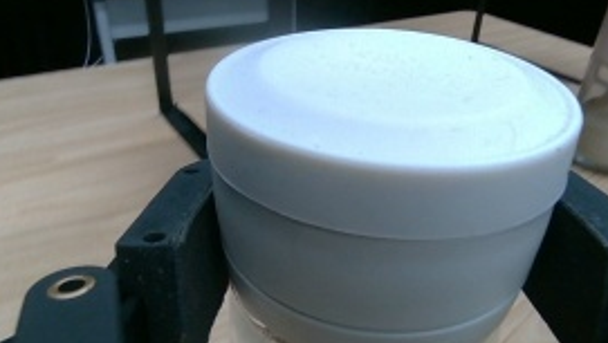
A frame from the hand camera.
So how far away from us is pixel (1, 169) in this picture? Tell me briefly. About 33.2 centimeters.
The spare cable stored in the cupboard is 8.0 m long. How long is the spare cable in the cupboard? 8.0 m
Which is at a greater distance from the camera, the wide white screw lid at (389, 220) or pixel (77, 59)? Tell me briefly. Probably pixel (77, 59).
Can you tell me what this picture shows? A round container with a wide white lid sits between the black jaws of a gripper, above a light wood-look table.
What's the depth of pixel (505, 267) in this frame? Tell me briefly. About 6.6 centimeters from the camera.
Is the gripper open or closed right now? The gripper is partly open, with its dark jaws on either side of a round container.
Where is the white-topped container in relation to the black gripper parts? The container is between the two black gripper jaws.
